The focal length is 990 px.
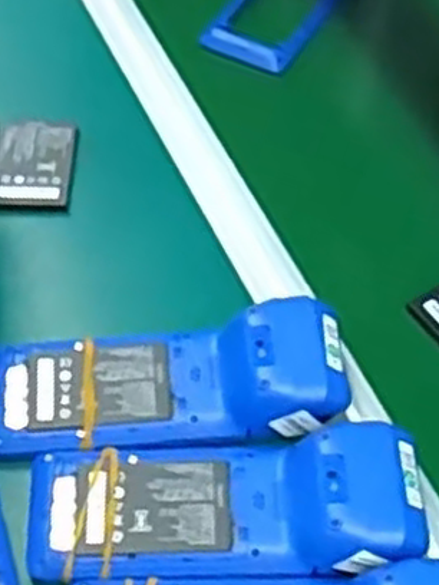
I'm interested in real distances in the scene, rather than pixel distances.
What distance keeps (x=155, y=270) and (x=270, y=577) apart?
0.239 metres

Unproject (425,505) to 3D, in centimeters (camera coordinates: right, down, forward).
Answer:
(11.8, 12.3, 57.2)

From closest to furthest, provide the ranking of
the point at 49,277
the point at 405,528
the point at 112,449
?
the point at 405,528 → the point at 112,449 → the point at 49,277

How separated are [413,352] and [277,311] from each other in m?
0.112

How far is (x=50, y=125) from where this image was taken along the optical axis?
2.519 ft

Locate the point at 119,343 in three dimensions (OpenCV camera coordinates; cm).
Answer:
(-6.5, 3.3, 64.0)

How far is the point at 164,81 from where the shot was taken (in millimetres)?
809

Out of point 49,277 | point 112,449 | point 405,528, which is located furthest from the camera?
point 49,277

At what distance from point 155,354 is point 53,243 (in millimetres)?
136

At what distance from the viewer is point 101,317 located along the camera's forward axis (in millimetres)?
679

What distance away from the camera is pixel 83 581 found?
54.5 cm

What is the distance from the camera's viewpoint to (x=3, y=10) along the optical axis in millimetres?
867

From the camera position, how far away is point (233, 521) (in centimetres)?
56.6

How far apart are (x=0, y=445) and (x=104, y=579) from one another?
0.109 metres

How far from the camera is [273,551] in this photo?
1.810 ft

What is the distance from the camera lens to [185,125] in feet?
2.541

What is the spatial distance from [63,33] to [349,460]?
476 mm

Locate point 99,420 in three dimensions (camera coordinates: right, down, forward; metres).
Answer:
(-0.074, 0.079, 0.604)

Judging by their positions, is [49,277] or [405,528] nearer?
[405,528]

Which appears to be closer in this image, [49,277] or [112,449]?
[112,449]

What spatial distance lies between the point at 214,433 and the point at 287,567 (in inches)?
3.70

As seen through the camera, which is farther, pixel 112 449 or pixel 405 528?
pixel 112 449

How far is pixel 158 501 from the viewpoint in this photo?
1.884ft
